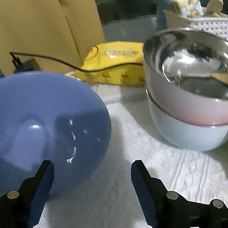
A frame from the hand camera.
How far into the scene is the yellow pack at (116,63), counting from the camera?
about 24 cm
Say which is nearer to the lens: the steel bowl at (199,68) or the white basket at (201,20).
the steel bowl
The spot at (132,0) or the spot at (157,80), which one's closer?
the spot at (157,80)
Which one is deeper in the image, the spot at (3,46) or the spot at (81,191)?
the spot at (3,46)
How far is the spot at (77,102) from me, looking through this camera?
about 18 cm
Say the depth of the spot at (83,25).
about 26 cm
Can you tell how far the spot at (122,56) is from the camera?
about 24 cm
